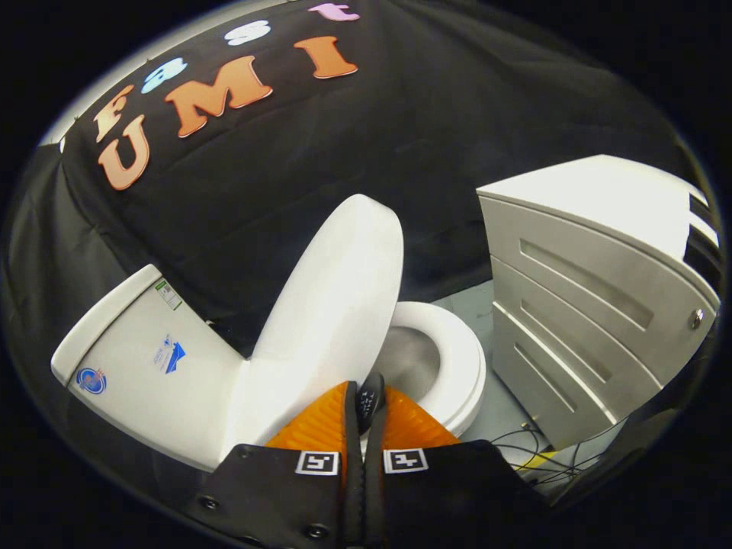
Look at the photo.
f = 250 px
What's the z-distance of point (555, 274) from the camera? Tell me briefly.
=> The z-distance from the camera to point (555, 274) is 246 mm.
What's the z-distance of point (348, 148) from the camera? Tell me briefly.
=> The z-distance from the camera to point (348, 148) is 840 mm.
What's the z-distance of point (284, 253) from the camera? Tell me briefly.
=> The z-distance from the camera to point (284, 253) is 1029 mm.
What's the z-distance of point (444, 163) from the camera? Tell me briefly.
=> The z-distance from the camera to point (444, 163) is 892 mm.
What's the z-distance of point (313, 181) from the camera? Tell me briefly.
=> The z-distance from the camera to point (313, 181) is 893 mm.
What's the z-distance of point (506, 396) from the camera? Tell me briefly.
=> The z-distance from the camera to point (506, 396) is 494 mm.
